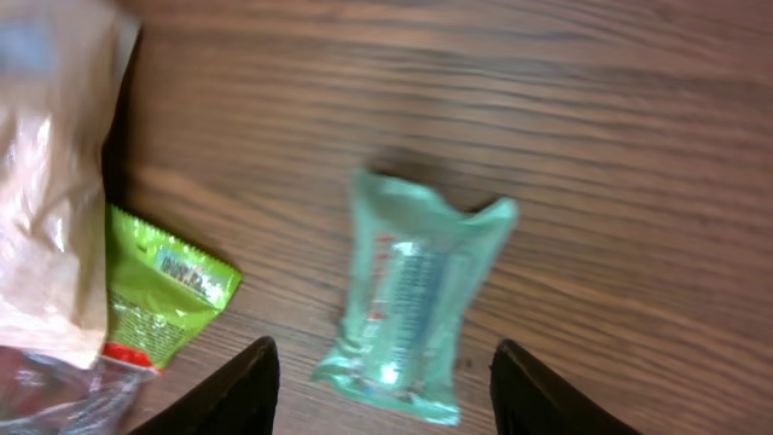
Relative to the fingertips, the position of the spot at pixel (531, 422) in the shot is lower.
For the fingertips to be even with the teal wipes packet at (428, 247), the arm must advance 8 centimeters.
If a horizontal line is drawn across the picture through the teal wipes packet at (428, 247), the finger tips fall below it.
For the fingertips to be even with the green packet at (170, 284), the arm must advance 11 centimeters.
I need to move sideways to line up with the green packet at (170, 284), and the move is 12 centimeters to the left.
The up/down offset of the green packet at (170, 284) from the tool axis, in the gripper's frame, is 5 centimeters down.
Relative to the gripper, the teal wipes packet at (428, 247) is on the right.
